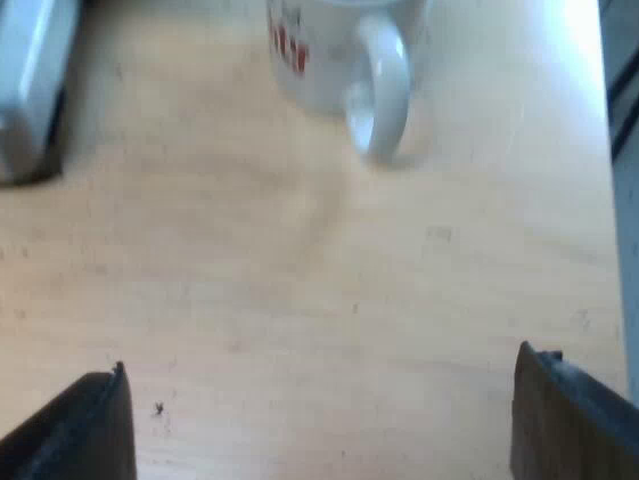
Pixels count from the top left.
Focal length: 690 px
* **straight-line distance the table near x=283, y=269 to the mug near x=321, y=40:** 11.4 centimeters.
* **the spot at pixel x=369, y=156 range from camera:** 36.2 centimeters.
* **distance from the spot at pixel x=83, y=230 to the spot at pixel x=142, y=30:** 13.5 centimeters.
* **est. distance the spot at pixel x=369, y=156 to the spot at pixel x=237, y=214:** 7.6 centimeters.
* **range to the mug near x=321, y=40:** 32.7 centimeters.
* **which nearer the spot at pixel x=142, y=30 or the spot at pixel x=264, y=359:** The spot at pixel x=264, y=359.
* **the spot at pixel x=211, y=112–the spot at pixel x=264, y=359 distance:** 14.9 centimeters.
